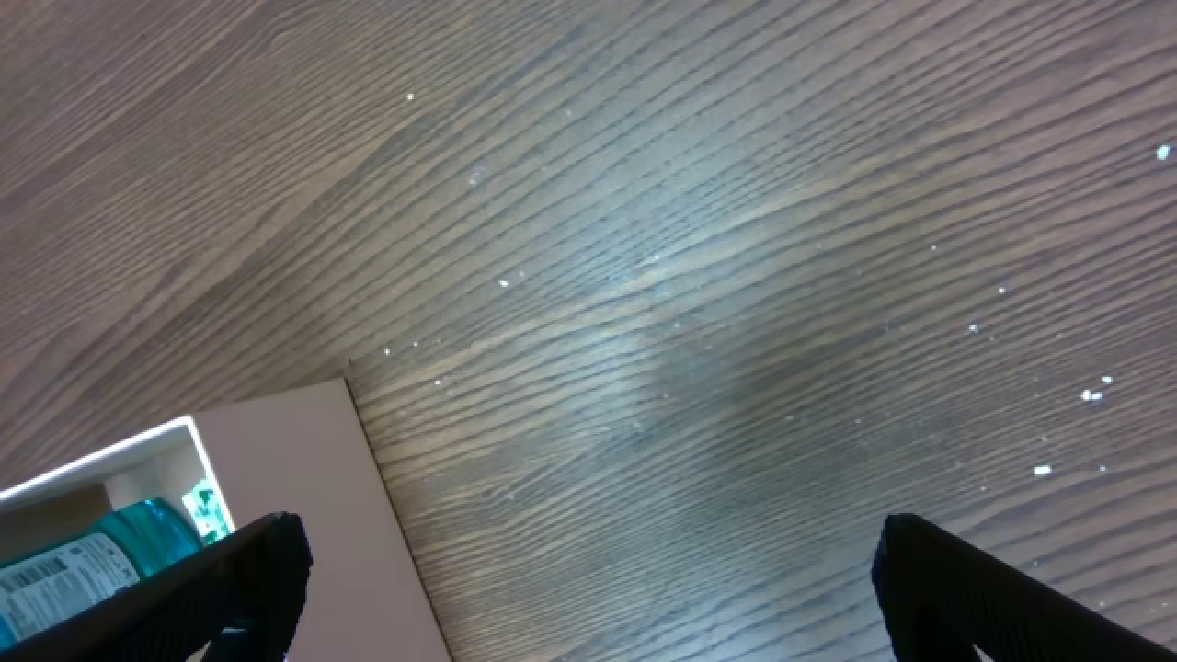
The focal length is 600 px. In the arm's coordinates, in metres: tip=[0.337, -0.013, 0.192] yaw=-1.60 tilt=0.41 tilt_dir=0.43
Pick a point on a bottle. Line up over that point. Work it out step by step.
Bottle: at (140, 539)
Where the gripper would land: (662, 373)
Gap right in the picture ≈ -0.286 m
Gap up in the picture ≈ -0.101 m
Picture right, in the arm's axes = (cos(yaw), sin(yaw)) = (cos(-1.60), sin(-1.60)) = (-0.029, -1.000)
Picture up, in the arm's axes = (-sin(yaw), cos(yaw)) = (1.000, -0.029)
Move = gap right * picture right + gap up * picture up = -0.286 * (-0.029, -1.000) + (-0.101) * (1.000, -0.029) = (-0.093, 0.289) m
New position = tip + move = (0.337, -0.013) + (-0.093, 0.289) = (0.244, 0.276) m
Distance to move = sqrt((-0.093)^2 + 0.289^2) = 0.304 m
Lined up already (within 0.02 m)? 0.304 >= 0.02, so no
